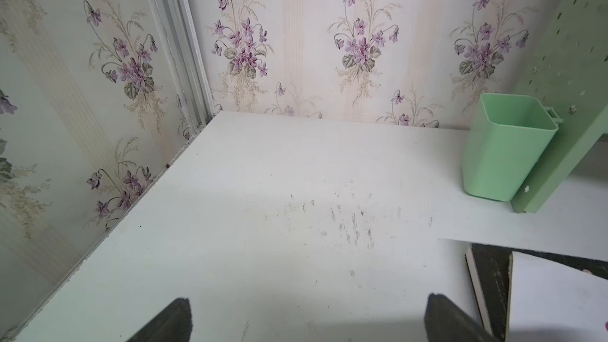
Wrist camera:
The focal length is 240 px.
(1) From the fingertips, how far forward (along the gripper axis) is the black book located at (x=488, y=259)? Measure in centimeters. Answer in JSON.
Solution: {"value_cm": 10.8}
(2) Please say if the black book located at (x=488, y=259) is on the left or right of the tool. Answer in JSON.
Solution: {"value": "right"}
